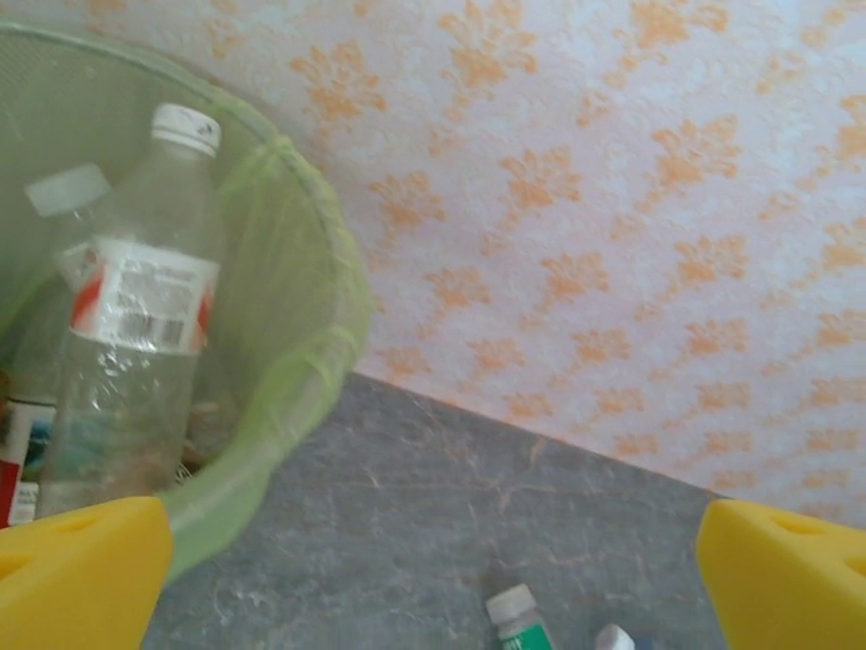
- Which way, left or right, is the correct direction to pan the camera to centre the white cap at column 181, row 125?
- Left.
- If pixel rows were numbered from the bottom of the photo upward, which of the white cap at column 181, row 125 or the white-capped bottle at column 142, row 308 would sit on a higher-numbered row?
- The white cap.
